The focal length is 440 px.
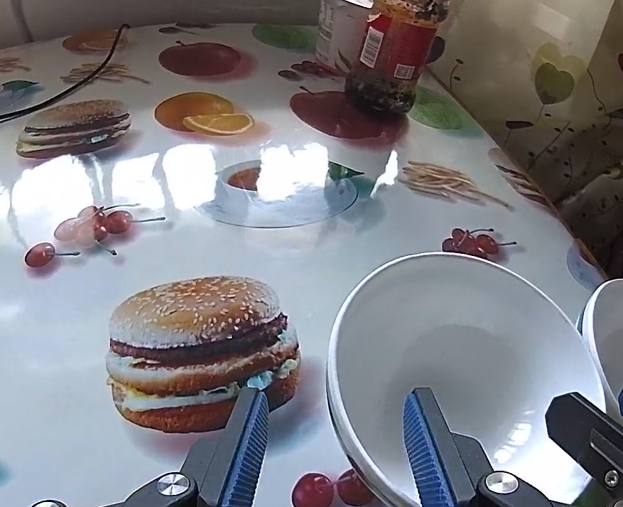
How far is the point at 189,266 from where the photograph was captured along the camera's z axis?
0.765ft

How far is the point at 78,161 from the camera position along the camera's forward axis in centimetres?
27.3

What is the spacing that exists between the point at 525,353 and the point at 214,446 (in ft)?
0.43

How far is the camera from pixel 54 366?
0.18 meters

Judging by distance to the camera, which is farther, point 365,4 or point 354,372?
point 365,4

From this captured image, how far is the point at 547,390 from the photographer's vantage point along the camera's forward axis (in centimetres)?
15.2

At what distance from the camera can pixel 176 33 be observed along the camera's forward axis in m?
0.44

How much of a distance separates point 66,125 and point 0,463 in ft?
0.83

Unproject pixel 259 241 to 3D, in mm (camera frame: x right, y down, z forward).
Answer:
(-30, -7, 254)

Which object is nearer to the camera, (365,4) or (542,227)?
(542,227)

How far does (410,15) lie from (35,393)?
35.2cm

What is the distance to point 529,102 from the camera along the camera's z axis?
0.47 m

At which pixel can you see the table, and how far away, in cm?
(50, 311), 19.7 cm

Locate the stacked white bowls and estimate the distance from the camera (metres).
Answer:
(462, 323), 0.169 metres

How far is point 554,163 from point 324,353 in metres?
0.44

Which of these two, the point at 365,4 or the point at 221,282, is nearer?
the point at 221,282

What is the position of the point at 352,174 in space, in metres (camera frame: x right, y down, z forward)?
(0.030, -0.058, 0.314)

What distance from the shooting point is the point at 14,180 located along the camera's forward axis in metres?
0.25

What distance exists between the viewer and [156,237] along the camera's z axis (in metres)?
0.24
